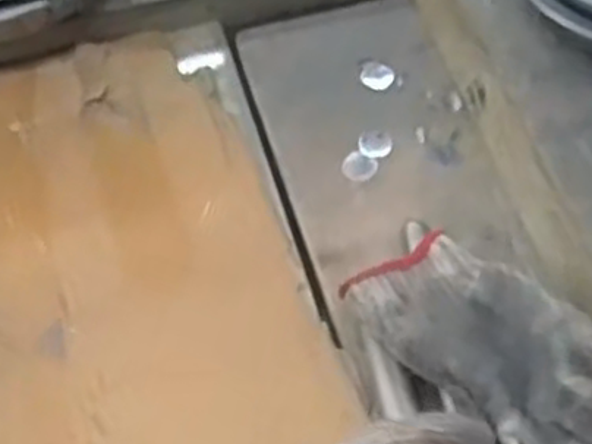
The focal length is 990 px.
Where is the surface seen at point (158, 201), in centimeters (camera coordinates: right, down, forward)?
(-8.8, -1.3, 64.1)

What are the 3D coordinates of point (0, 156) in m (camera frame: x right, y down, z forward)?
(-0.198, -0.044, 0.669)

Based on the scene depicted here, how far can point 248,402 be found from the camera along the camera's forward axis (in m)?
0.560

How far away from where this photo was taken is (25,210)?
64.2 centimetres

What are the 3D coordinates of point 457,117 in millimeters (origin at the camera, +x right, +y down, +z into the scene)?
(110, -70, 674)

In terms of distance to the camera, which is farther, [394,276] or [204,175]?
[204,175]

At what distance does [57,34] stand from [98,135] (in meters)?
0.080

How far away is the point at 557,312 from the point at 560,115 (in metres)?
0.134

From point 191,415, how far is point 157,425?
20mm

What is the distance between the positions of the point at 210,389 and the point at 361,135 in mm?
208

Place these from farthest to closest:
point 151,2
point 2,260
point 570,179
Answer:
point 151,2
point 2,260
point 570,179

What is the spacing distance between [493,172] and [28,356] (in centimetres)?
31.2

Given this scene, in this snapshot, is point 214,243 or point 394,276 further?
point 214,243

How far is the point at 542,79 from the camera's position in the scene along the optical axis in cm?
59.1

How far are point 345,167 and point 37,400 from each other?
0.805ft

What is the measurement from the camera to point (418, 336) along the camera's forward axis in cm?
52.1

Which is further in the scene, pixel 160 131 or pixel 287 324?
pixel 160 131

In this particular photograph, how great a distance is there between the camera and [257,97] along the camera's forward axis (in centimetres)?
68.7

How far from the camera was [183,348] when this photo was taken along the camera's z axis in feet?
1.906

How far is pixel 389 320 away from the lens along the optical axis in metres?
0.534

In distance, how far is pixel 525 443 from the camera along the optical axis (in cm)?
48.5

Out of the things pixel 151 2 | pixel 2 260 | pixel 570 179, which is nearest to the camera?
pixel 570 179

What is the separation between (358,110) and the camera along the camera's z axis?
68.2 cm
